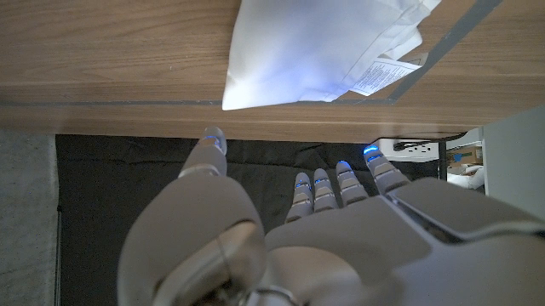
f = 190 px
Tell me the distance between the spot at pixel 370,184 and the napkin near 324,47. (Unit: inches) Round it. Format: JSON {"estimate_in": 22}
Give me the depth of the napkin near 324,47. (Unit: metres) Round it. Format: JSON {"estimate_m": 0.16}
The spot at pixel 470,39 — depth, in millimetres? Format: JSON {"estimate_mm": 177}
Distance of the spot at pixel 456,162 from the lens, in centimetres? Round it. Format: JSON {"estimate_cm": 125}
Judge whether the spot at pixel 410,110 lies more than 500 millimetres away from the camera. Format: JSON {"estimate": false}
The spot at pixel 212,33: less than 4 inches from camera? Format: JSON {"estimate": false}
